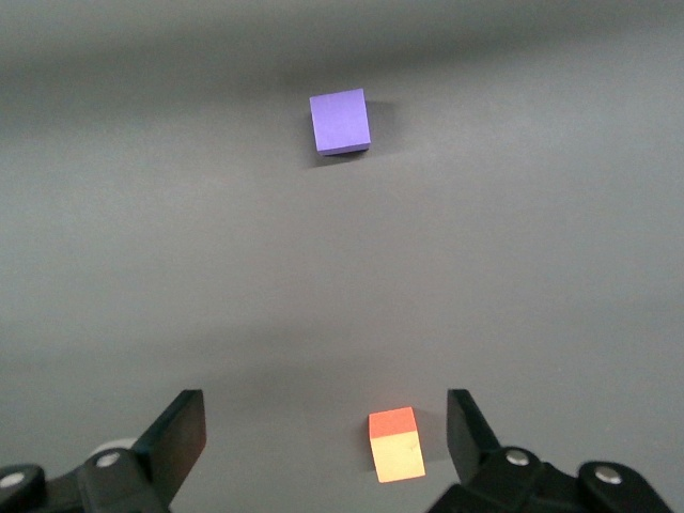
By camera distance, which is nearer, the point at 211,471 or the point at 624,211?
the point at 624,211

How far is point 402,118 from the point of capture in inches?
20.29

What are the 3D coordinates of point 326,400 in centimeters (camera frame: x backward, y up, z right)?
(-57.2, -19.7, -2.5)

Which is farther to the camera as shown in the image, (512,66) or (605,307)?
(605,307)

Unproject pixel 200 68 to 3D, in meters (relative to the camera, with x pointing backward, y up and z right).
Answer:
(-0.516, 0.238, -0.181)

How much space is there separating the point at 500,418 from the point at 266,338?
34.0 centimetres

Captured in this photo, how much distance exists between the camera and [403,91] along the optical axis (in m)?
0.511

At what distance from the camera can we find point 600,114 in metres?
0.507

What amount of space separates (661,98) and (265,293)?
1.809 ft

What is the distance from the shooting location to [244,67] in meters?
0.514

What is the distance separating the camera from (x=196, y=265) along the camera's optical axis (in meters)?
0.551

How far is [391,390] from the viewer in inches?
22.30

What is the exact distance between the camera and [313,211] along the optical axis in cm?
53.6

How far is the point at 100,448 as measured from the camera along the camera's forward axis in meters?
0.594

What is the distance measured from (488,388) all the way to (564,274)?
183 mm

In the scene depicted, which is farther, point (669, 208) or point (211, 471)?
point (211, 471)

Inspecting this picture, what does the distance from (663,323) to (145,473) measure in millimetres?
640

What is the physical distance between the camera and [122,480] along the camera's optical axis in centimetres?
10.0

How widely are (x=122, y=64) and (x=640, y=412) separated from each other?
2.701ft

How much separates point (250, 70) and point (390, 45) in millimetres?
176

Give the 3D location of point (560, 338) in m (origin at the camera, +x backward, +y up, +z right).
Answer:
(-0.548, -0.107, 0.288)
